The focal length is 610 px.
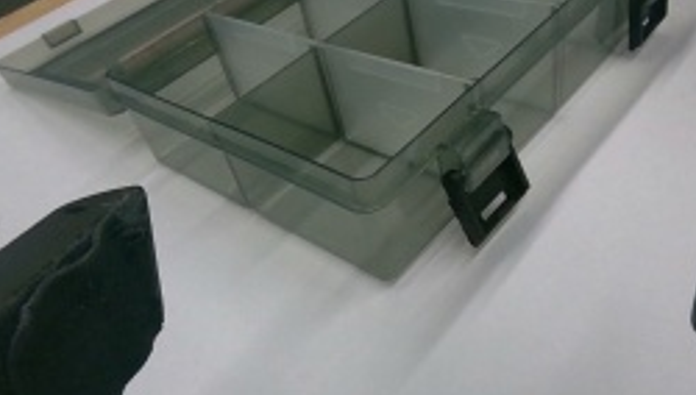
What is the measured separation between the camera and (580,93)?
230mm

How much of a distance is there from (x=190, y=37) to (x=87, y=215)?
17.8cm

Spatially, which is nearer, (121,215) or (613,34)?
(121,215)

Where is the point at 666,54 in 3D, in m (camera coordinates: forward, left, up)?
(0.237, -0.127, 0.057)

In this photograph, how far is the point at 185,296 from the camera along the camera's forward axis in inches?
7.64

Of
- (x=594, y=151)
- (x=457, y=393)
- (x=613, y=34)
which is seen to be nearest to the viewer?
(x=457, y=393)

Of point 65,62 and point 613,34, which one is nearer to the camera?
point 613,34

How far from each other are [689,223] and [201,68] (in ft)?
0.63

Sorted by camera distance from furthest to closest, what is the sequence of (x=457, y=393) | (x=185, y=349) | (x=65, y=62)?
(x=65, y=62) → (x=185, y=349) → (x=457, y=393)

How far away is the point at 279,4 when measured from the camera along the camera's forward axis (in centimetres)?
27.4

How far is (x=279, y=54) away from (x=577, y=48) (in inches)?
4.25

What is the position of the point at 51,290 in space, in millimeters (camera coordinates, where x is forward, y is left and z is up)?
(71, 34, -11)

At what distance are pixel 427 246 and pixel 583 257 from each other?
0.05 m

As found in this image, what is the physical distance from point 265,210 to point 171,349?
0.180 ft

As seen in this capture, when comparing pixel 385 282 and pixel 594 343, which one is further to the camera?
pixel 385 282

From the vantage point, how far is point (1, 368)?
64mm

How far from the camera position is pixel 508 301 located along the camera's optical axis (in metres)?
0.17

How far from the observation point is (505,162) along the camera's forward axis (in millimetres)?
181

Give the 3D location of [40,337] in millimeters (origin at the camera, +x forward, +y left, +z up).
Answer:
(69, 35, -16)

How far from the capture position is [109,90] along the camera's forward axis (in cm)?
22.9

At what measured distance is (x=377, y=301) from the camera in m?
0.17

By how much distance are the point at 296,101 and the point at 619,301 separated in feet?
0.40

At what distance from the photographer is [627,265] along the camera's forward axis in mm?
165
